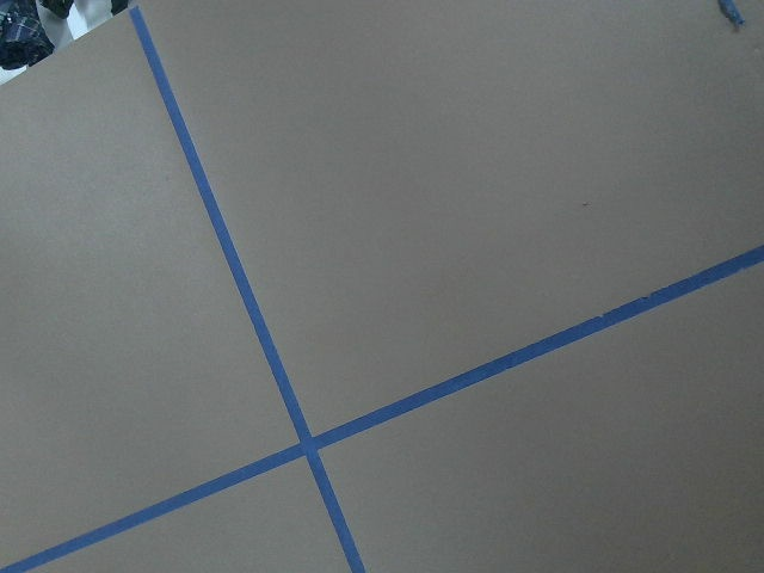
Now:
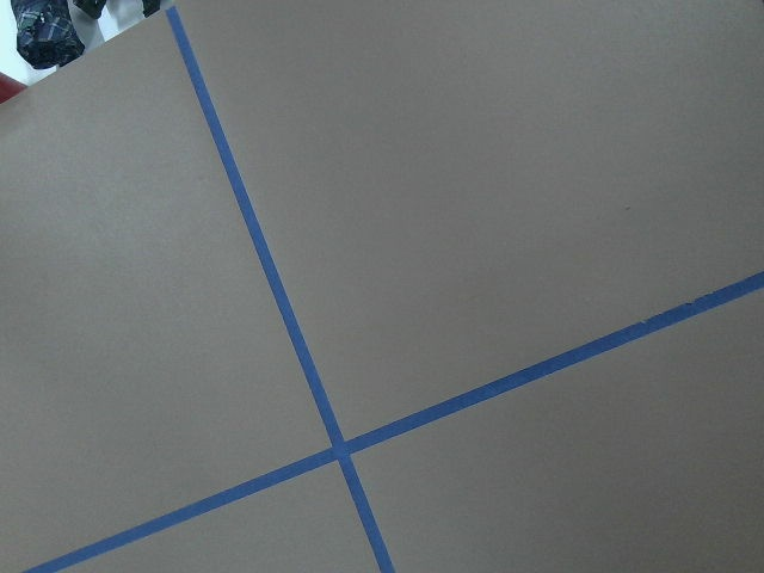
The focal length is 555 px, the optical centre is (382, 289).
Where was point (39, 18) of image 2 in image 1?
[6, 18]
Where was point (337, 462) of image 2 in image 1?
[305, 457]
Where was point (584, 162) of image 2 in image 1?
[543, 158]
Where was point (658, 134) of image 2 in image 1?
[615, 129]
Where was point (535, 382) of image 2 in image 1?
[497, 376]
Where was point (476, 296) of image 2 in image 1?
[439, 292]
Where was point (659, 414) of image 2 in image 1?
[618, 405]
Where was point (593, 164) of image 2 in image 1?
[552, 159]
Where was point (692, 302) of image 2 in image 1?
[650, 294]
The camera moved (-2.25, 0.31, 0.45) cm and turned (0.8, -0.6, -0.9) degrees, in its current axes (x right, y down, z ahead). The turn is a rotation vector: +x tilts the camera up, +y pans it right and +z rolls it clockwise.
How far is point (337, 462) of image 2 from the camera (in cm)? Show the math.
Match in image 1: (305, 457)
Lens distortion: small
With the camera's turn undone = (305, 457) rotated by (-0.8, 0.6, 0.9) degrees = (308, 464)
Disparity in x = 308 - 337 = -29 px
Pixels from centre = 308 - 382 = -74 px
Depth = (focal length × move right - pixels from centre × move ahead) / disparity = (555 × (-2.25) - (-74) × 0.45) / (-29) = (-1248.75 - (-33.3)) / (-29) = -1215.45 / (-29) = 41.9 cm
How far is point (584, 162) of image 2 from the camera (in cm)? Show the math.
Match in image 1: (543, 158)
Lens distortion: small
With the camera's turn undone = (543, 158) rotated by (-0.8, 0.6, 0.9) degrees = (551, 168)
Disparity in x = 551 - 584 = -33 px
Pixels from centre = 551 - 382 = 169 px
Depth = (focal length × move right - pixels from centre × move ahead) / disparity = (555 × (-2.25) - 169 × 0.45) / (-33) = (-1248.75 - 76.05) / (-33) = -1324.8 / (-33) = 40.1 cm
